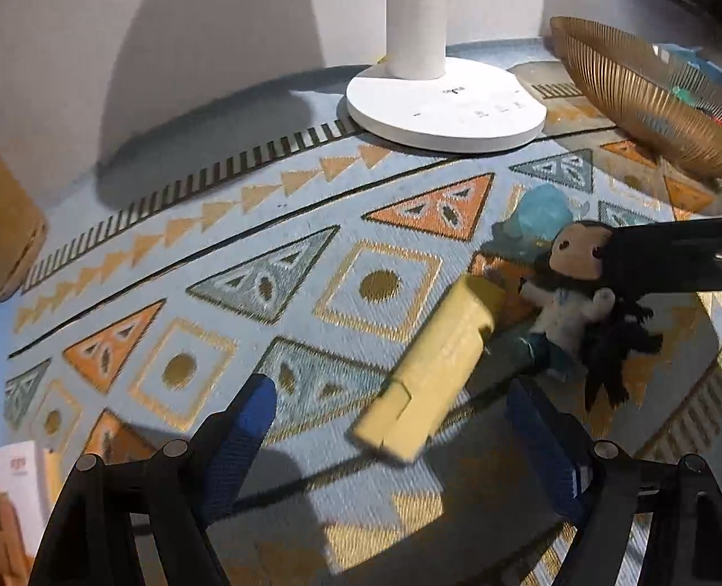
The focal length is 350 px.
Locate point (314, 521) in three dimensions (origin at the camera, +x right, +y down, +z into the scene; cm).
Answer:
(-1.8, 8.0, 10.2)

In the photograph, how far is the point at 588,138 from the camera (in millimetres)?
213

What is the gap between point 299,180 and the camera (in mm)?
202

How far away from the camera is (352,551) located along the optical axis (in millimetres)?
95

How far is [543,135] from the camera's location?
0.703ft

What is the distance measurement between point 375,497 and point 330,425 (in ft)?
0.10

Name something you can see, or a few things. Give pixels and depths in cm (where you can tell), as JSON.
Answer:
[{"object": "patterned tablecloth", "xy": [404, 225], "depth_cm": 17.3}, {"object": "gold wire bowl", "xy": [663, 101]}, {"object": "dark-haired figurine", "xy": [573, 293], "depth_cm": 11.3}]

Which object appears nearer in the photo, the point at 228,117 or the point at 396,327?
the point at 396,327

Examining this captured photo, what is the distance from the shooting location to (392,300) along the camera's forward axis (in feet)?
0.49

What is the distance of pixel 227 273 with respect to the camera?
16.8 cm

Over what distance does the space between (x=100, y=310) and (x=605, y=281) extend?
0.25 metres

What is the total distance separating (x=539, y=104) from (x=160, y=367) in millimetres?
301

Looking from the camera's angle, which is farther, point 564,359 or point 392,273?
point 392,273

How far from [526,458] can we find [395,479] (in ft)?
0.16

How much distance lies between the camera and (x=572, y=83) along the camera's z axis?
10.75 inches

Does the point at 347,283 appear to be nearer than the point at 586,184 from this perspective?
Yes

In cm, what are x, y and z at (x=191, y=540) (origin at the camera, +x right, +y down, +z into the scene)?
(-3.3, 4.6, 4.7)

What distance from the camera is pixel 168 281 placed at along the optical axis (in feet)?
0.56
